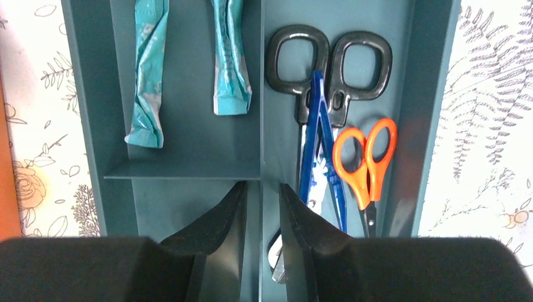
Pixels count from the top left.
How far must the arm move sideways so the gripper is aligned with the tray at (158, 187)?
That's 6.1 cm left.
